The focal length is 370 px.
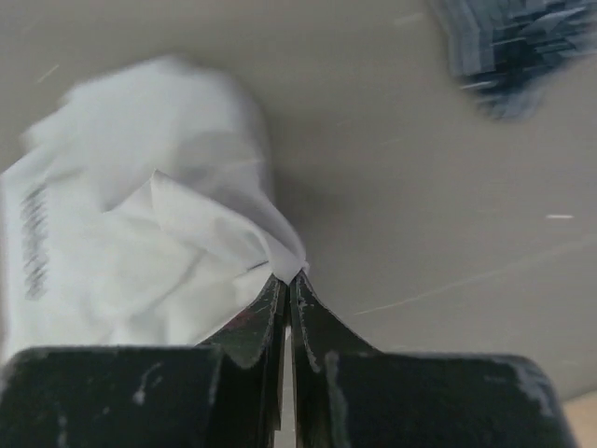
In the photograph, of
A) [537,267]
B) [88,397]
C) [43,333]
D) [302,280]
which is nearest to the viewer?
[88,397]

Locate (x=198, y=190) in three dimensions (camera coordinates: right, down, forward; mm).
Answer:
(-51, -19, 188)

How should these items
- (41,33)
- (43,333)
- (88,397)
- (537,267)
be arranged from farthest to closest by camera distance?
1. (537,267)
2. (43,333)
3. (41,33)
4. (88,397)

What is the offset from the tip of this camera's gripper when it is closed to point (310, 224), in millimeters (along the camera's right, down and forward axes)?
(11, -22, 67)

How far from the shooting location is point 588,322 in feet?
0.876

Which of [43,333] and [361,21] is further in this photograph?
[43,333]

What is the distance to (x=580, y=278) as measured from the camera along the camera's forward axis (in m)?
0.255

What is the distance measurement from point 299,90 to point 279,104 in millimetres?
13

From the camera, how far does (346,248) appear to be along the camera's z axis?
224mm

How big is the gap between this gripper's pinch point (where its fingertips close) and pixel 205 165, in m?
0.078

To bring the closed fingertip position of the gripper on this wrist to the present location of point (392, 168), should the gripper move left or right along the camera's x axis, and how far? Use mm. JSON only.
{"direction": "right", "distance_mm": 58}

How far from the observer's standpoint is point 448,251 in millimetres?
234

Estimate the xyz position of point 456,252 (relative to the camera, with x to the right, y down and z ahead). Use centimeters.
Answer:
(10.2, 1.6, 23.5)

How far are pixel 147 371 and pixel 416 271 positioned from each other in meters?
0.222

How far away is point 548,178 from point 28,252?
1.017 feet

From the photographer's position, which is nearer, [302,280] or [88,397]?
[88,397]

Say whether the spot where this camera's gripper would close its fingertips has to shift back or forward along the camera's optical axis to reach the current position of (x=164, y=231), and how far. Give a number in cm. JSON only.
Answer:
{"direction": "forward", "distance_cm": 4.1}

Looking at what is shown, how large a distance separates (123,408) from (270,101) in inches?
7.16

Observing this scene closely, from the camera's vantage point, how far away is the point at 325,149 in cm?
20.4

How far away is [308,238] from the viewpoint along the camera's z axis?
218 millimetres

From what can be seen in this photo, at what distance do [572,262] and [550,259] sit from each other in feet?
0.059

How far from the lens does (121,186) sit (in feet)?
0.622

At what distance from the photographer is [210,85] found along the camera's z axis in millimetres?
180

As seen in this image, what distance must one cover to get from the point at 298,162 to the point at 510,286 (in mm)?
170

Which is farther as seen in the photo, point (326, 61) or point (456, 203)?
point (456, 203)

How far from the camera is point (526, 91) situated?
194 millimetres

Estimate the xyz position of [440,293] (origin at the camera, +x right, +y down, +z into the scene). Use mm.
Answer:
(95, 44, 242)
